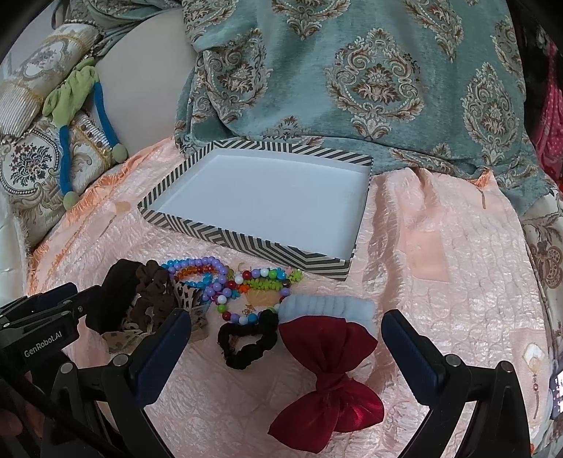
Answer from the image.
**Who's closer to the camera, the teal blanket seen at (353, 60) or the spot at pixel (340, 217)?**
The spot at pixel (340, 217).

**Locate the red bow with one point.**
(328, 379)

